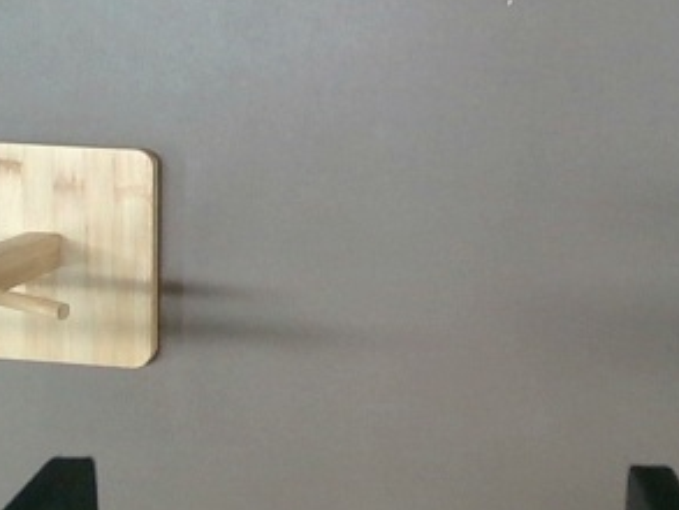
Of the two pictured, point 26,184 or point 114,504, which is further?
point 114,504

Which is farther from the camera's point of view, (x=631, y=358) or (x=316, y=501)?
(x=316, y=501)

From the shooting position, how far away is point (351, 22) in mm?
616

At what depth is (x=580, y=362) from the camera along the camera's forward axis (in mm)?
632

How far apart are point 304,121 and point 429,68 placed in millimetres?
96

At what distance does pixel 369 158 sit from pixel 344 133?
25mm

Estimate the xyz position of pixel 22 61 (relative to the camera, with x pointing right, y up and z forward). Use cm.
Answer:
(-22.7, 14.0, 65.7)

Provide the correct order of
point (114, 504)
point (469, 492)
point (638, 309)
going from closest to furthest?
1. point (638, 309)
2. point (469, 492)
3. point (114, 504)

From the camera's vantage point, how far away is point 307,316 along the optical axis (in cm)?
65.7

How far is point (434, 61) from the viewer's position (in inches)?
24.10

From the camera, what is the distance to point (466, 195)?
2.049ft

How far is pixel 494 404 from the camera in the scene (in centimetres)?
64.7

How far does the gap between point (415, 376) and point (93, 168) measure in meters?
0.273

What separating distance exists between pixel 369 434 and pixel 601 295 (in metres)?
0.195

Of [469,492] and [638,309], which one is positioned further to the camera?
[469,492]

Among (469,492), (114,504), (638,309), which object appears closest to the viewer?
(638,309)

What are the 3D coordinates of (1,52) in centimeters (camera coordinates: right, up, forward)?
(-24.2, 14.7, 65.8)

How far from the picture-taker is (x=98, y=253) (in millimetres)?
663

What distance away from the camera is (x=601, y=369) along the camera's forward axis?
2.069ft

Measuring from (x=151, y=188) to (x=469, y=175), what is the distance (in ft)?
0.737

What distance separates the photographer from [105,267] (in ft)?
2.178

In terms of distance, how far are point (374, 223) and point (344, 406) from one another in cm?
13.6

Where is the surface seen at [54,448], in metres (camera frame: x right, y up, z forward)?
(-0.211, -0.143, 0.705)
